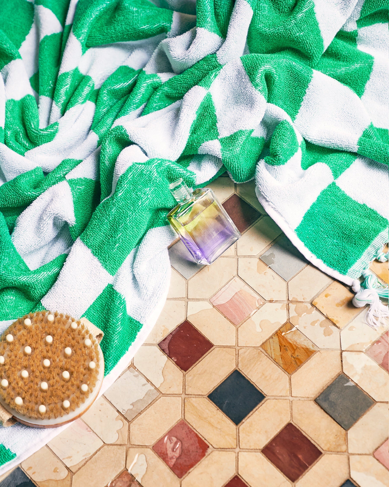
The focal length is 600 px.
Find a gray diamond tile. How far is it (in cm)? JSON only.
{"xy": [344, 402], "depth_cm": 68.2}
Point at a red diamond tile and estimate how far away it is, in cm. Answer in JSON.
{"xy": [291, 452], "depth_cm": 66.6}
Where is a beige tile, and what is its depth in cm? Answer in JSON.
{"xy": [75, 444], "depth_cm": 66.9}
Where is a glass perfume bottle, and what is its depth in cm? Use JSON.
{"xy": [201, 222], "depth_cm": 70.1}
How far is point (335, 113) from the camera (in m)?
0.74
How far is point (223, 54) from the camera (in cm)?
72.7
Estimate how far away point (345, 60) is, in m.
0.76
